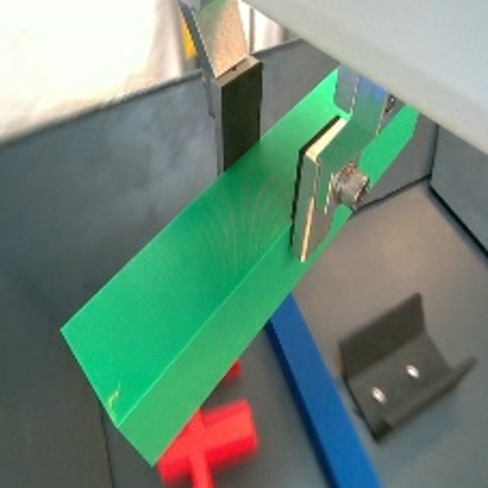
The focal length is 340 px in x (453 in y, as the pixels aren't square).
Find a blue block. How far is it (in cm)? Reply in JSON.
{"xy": [355, 484], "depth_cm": 31.9}
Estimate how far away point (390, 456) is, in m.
0.365
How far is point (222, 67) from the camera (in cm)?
13.9
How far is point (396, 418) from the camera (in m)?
0.335
